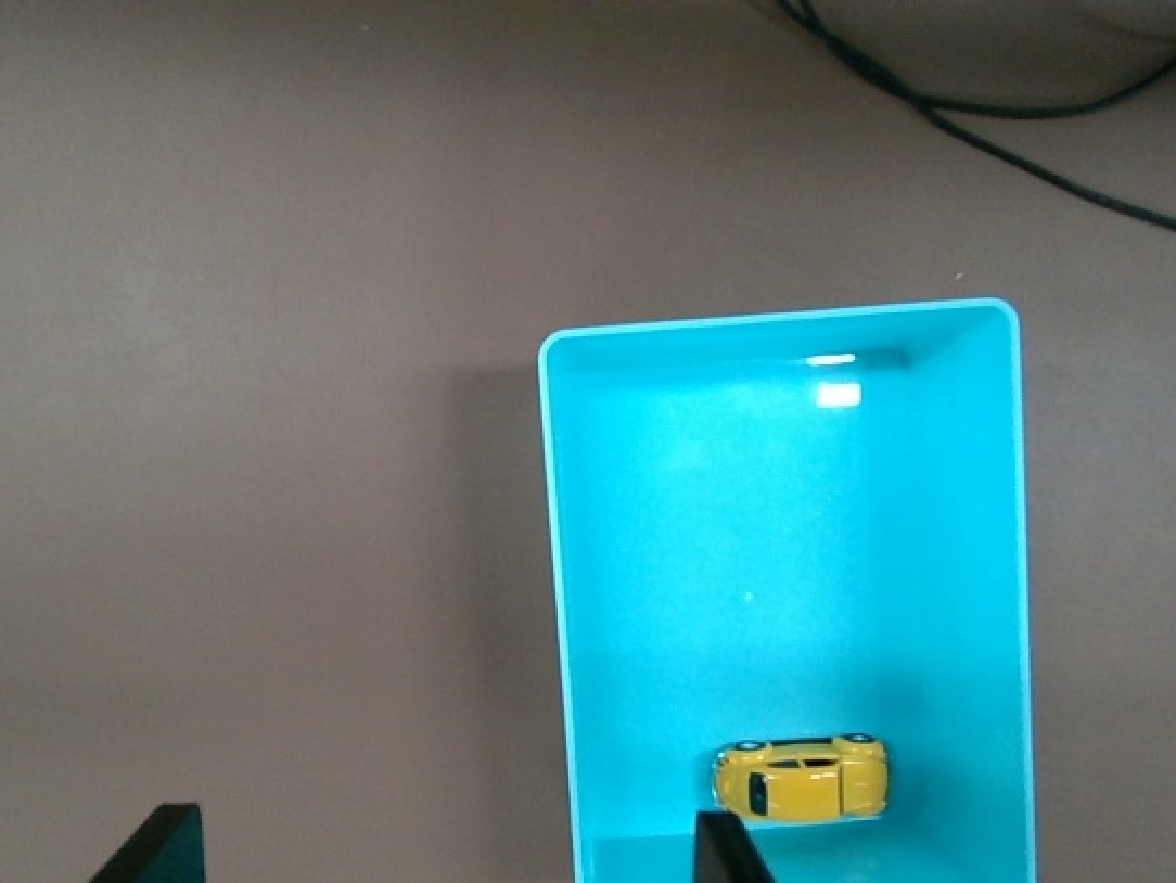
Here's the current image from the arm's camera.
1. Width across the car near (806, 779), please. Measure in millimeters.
47 millimeters wide.
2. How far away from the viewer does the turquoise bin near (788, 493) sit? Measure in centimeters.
About 52.0 centimeters.
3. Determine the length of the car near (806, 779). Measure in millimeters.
Looks like 106 millimeters.
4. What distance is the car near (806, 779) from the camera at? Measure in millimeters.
It's 501 millimeters away.
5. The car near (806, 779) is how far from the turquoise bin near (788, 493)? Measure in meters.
Straight line: 0.173 meters.
